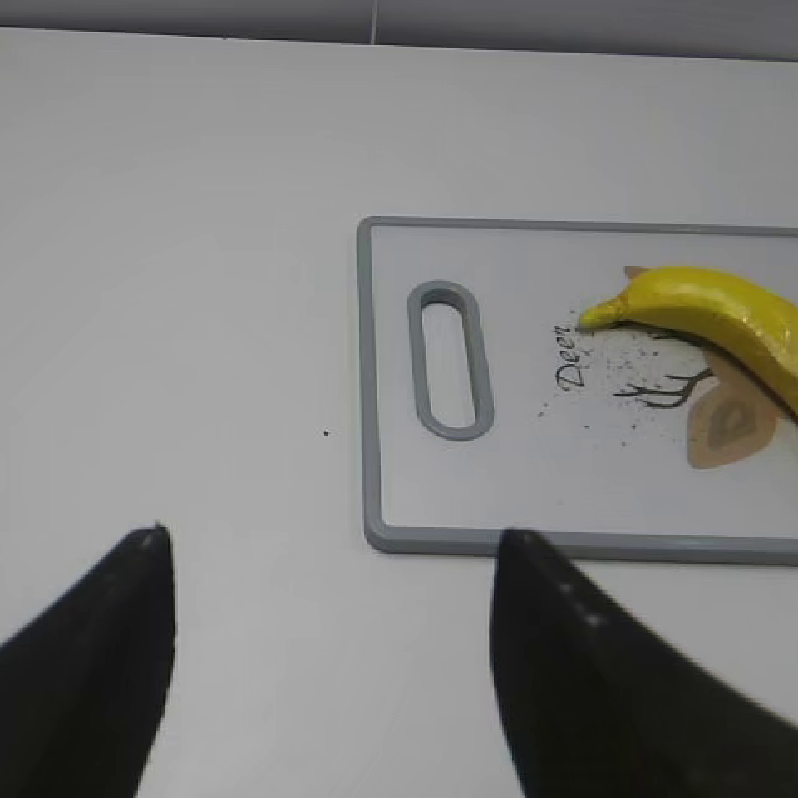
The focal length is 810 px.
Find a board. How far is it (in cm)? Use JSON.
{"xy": [625, 441], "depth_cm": 40.9}
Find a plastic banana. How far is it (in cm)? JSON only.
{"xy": [715, 306], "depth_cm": 43.2}
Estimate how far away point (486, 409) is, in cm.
41.8
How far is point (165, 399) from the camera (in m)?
0.423
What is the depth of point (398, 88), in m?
0.614
